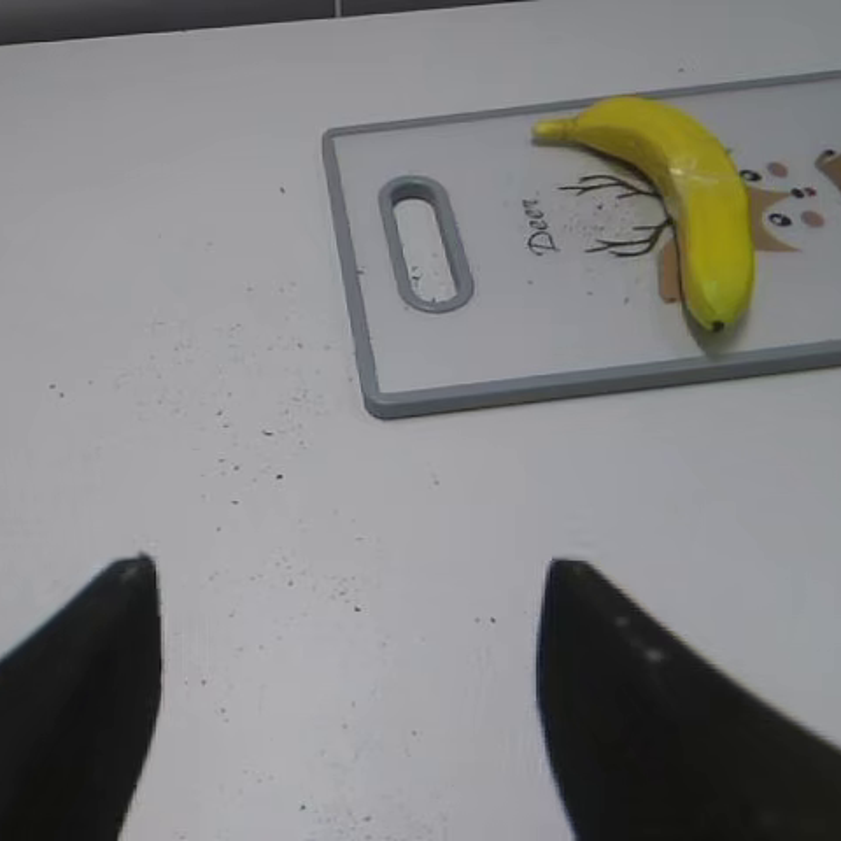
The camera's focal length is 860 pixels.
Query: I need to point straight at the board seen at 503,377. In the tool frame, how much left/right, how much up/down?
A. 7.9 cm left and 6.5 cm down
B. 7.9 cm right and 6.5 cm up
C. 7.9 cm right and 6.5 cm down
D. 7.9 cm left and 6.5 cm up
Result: C
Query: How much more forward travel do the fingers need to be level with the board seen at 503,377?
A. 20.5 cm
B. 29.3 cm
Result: B
